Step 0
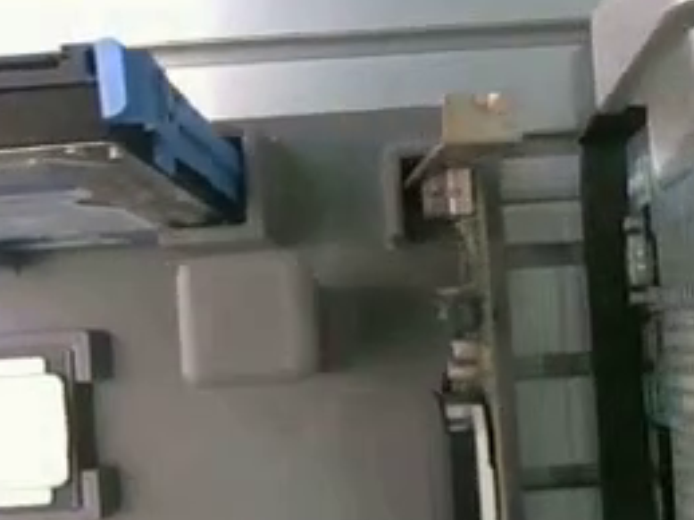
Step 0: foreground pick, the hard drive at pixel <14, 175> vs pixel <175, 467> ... the hard drive at pixel <14, 175>
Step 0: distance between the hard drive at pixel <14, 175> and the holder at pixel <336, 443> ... 0.159 meters
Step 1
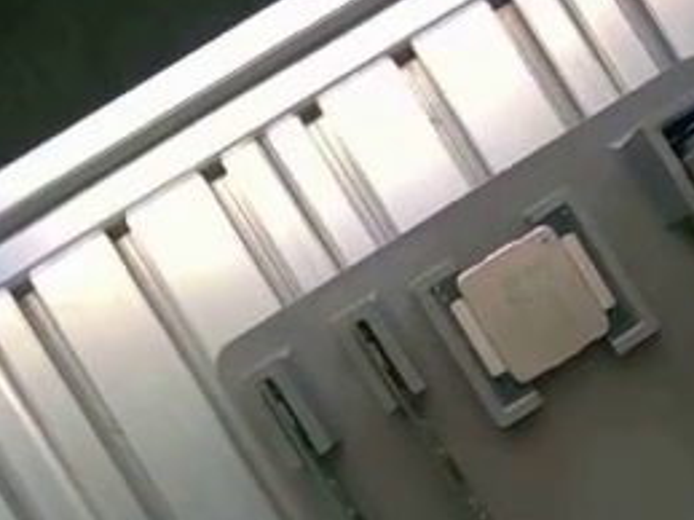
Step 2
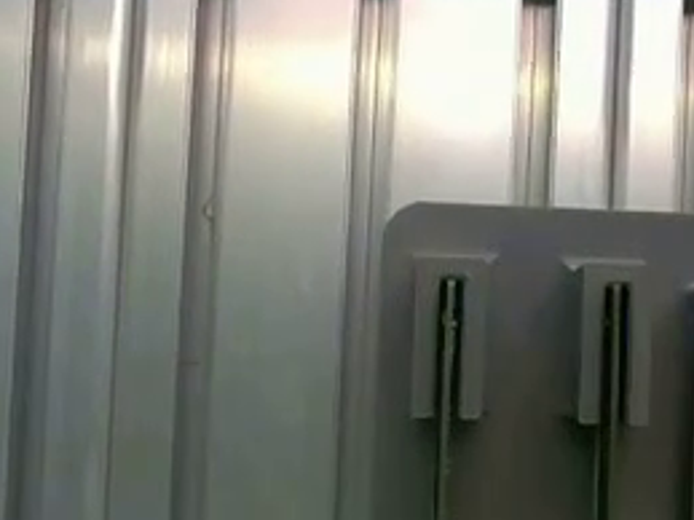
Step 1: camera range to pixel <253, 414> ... 0.369 meters
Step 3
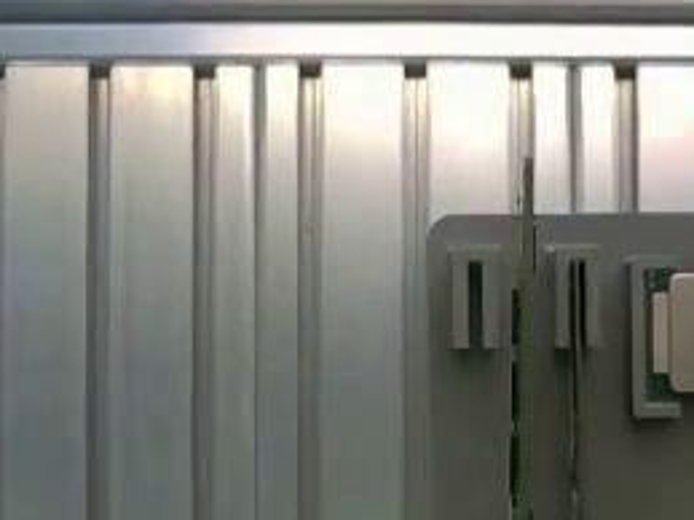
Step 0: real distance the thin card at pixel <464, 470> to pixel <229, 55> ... 0.182 meters
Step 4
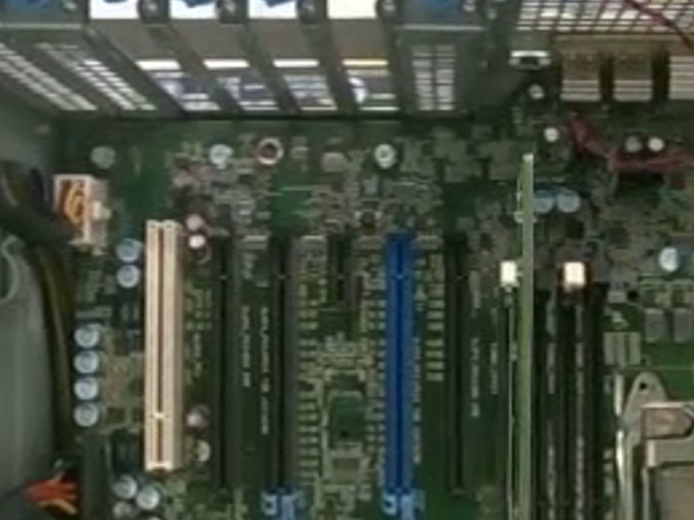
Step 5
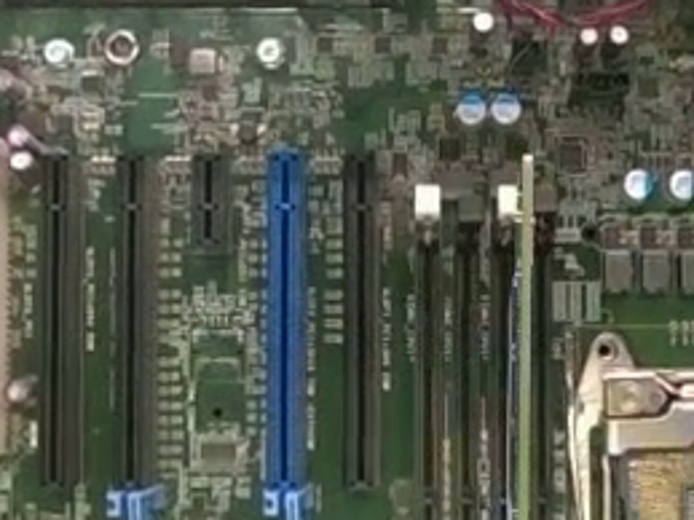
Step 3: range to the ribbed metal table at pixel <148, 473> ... 0.400 meters
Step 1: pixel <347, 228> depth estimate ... 0.380 meters
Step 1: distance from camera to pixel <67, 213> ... 0.390 meters
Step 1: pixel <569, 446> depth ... 0.358 meters
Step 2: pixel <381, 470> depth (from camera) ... 0.250 meters
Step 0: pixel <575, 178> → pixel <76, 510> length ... 0.208 meters
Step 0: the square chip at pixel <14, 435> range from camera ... 0.364 meters
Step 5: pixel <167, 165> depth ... 0.303 meters
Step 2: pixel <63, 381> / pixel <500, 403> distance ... 0.106 meters
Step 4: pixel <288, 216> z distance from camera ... 0.383 meters
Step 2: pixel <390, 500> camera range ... 0.248 meters
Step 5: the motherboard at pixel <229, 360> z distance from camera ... 0.296 meters
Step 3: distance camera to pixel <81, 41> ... 0.416 meters
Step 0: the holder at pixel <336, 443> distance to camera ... 0.367 meters
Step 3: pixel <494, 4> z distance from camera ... 0.403 meters
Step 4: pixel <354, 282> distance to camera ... 0.378 meters
